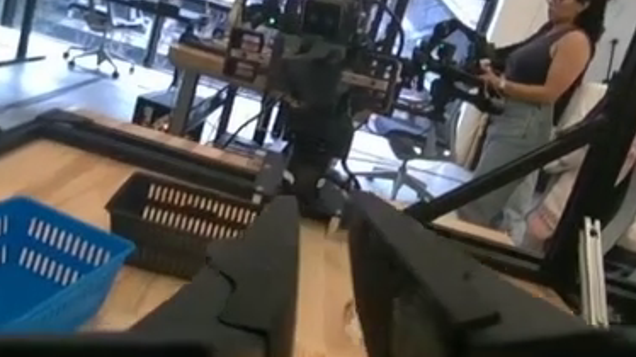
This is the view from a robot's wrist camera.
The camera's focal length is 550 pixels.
How far ahead of your fingertips is the blue basket located at (x=7, y=269), counting only the way the gripper faces in cm? No need to be exact.
27

What planar nudge makes the fingers point straight at the blue basket located at (x=7, y=269) in cm? No need to be exact.
22 left and 20 down

tell me up or down in the wrist image to point at the black basket located at (x=155, y=225)
down

How big is the sideways gap from the hand to the black basket located at (x=155, y=225), and which way in cm? No need to be exact.
12 left

In gripper-forward terms, how far away is the black basket located at (x=155, y=225) from the tips in cm? No need to be exact.
32

